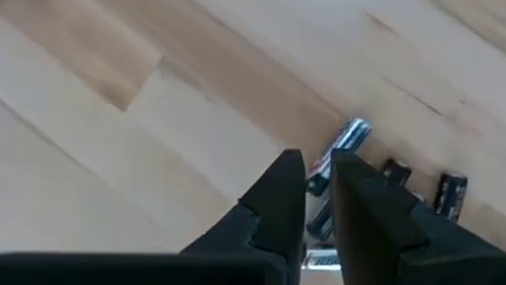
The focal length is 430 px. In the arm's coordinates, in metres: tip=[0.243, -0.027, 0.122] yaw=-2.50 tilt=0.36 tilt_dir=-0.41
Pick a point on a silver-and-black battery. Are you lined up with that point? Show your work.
Silver-and-black battery: at (355, 130)
Where the gripper would land: (334, 120)
Error right in the picture ~ 0.011 m
Error up in the picture ~ -0.003 m
Picture right, in the arm's axes = (cos(yaw), sin(yaw)) = (cos(-2.50), sin(-2.50)) = (-0.801, -0.598)
Picture up, in the arm's axes = (-sin(yaw), cos(yaw)) = (0.598, -0.801)
Move = error right * picture right + error up * picture up = 0.011 * (-0.801, -0.598) + (-0.003) * (0.598, -0.801) = (-0.011, -0.004) m
Goal = tip + move = (0.243, -0.027) + (-0.011, -0.004) = (0.232, -0.031) m
Distance to move = sqrt((-0.011)**2 + (-0.004)**2) = 0.012 m
Lined up (within 0.02 m)? 0.012 < 0.02, so yes
